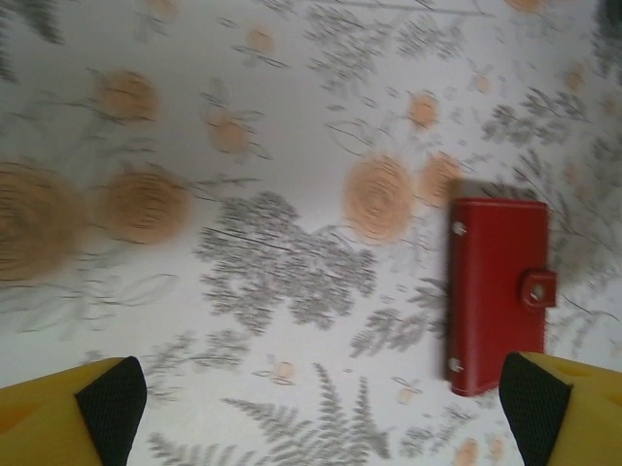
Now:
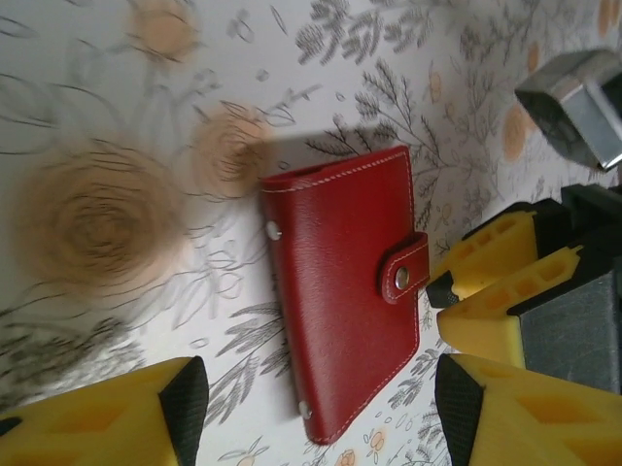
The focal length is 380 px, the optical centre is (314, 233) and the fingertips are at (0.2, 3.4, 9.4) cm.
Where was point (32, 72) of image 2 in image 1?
[371, 121]
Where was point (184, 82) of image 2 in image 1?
[425, 137]
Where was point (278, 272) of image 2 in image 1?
[453, 261]
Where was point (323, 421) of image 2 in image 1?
[466, 378]
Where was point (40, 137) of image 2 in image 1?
[365, 149]
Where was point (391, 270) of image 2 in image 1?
[529, 282]
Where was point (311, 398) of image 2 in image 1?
[463, 355]
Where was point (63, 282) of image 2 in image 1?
[354, 221]
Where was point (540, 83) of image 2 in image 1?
out of view
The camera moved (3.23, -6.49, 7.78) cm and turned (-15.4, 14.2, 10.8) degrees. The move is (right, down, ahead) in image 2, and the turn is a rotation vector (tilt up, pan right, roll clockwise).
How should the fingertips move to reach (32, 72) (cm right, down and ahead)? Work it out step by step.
Same point in image 1: (371, 121)
Lens distortion: small
With the camera's turn undone = (371, 121) rotated by (15.4, -14.2, -10.8) degrees = (242, -4)
Shift in x = 242 - 32 = 210 px
Pixels from centre = 242 - 314 = -72 px
Depth = (focal length * move right - pixels from centre * move ahead) / shift = (380 * 3.23 - (-72) * 7.78) / 210 = (1227.4 - (-560.16)) / 210 = 1787.56 / 210 = 8.5 cm
Right of the camera = (x - centre x) * depth / focal length = (32 - 314) * 8.5 / 380 = -6.3 cm
Down from the camera = (y - centre y) * depth / focal length = (72 - 233) * 8.5 / 380 = -3.6 cm
Offset = (right, down, depth) - fingertips = (-6.3, -3.6, 8.5) - (0.2, 3.4, 9.4) = (-6.5, -7.0, -0.9) cm
If I closed now, would that point be between the fingertips? no
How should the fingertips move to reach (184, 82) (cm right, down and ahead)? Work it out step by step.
Same point in image 1: (425, 137)
Lens distortion: small
With the camera's turn undone = (425, 137) rotated by (15.4, -14.2, -10.8) degrees = (303, 11)
Shift in x = 303 - 184 = 119 px
Pixels from centre = 303 - 314 = -11 px
Depth = (focal length * move right - pixels from centre * move ahead) / shift = (380 * 3.23 - (-11) * 7.78) / 119 = (1227.4 - (-85.58)) / 119 = 1312.98 / 119 = 11.0 cm
Right of the camera = (x - centre x) * depth / focal length = (184 - 314) * 11.0 / 380 = -3.8 cm
Down from the camera = (y - centre y) * depth / focal length = (82 - 233) * 11.0 / 380 = -4.4 cm
Offset = (right, down, depth) - fingertips = (-3.8, -4.4, 11.0) - (0.2, 3.4, 9.4) = (-4.0, -7.8, 1.6) cm
If I closed now, would that point be between the fingertips? no
